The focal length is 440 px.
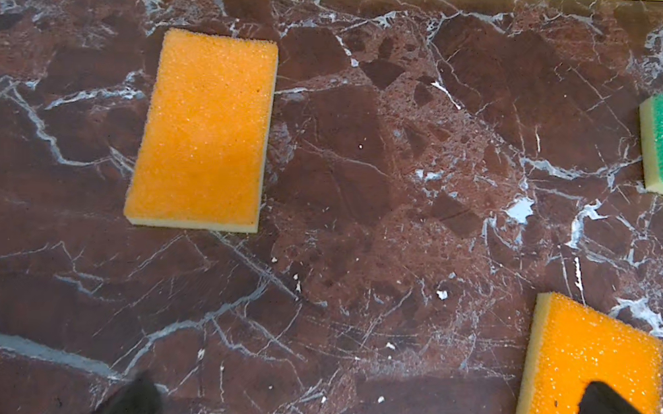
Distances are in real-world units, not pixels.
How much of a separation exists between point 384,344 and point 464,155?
12.7cm

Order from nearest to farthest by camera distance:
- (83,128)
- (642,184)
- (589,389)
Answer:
(589,389)
(83,128)
(642,184)

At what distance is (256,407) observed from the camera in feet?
0.799

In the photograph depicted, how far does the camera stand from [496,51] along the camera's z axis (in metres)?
0.325

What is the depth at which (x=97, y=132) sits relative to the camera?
0.278m

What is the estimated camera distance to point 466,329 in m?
0.263

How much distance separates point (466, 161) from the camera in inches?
11.64

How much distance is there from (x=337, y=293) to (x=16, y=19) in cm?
26.7

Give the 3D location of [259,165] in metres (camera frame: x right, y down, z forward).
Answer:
(-0.041, -0.024, 0.262)

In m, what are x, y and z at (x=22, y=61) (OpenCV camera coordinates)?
(-0.194, -0.087, 0.287)

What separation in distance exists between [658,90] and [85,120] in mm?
417

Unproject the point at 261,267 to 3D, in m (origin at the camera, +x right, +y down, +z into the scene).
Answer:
(-0.039, 0.031, 0.264)

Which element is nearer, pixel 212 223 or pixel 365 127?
pixel 212 223

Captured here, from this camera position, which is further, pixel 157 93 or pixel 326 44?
pixel 326 44

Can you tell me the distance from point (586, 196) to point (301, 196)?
0.196 meters

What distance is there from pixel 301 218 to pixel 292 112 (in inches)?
2.71

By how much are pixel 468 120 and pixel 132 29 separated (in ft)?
0.782

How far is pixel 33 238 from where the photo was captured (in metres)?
0.258

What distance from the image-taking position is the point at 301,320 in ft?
0.845

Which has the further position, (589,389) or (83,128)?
(83,128)

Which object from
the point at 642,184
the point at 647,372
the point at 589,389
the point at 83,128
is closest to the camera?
the point at 589,389

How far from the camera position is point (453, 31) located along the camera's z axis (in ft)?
1.071

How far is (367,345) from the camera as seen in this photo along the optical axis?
0.843ft
